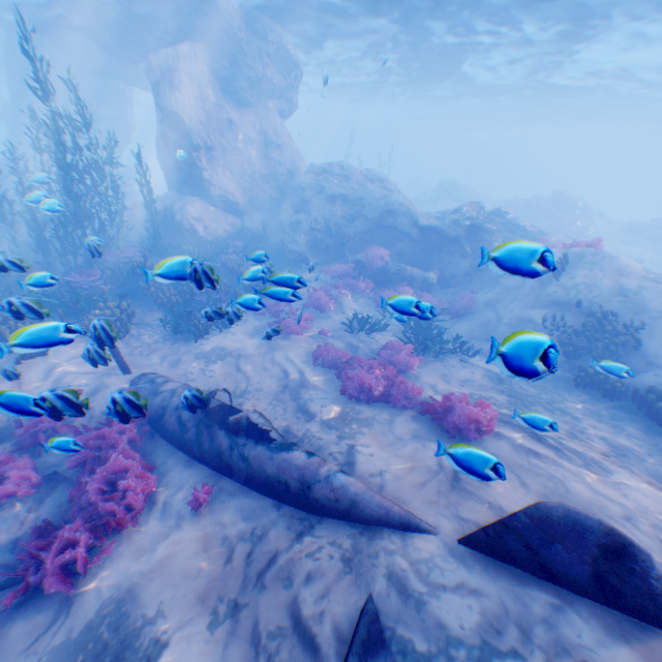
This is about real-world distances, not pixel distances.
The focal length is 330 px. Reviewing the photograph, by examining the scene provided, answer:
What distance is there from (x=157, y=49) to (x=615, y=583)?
26929 mm

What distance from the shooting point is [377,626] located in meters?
3.40

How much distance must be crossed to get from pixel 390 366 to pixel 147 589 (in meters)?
6.99

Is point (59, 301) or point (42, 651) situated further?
point (59, 301)

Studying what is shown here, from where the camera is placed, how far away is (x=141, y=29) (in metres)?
19.0

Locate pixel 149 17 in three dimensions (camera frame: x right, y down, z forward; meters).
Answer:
(-9.85, -17.03, 17.95)

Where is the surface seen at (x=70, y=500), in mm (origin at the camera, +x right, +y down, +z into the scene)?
(-4636, 3014, 5898)

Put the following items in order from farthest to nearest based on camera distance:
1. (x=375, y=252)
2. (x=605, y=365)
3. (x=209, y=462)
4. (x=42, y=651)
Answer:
1. (x=375, y=252)
2. (x=605, y=365)
3. (x=209, y=462)
4. (x=42, y=651)

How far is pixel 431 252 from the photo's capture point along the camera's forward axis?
16.5 meters

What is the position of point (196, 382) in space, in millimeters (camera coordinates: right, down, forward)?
(-3788, 1437, 9289)

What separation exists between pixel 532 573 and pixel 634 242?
34.4m

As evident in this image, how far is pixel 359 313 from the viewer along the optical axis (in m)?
12.6

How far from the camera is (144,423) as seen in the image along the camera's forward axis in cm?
783

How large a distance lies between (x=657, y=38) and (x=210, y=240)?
2658 cm

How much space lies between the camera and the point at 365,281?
15.3 metres

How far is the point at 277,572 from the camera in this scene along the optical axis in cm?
429

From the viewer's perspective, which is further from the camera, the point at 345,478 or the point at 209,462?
the point at 209,462

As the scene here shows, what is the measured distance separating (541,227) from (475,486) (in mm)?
31936

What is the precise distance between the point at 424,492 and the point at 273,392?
201 inches

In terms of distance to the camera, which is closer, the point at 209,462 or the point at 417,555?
the point at 417,555

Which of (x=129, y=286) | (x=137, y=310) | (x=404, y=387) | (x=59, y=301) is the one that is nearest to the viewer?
(x=404, y=387)

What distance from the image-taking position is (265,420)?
6293 mm

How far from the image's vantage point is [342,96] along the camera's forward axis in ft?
136
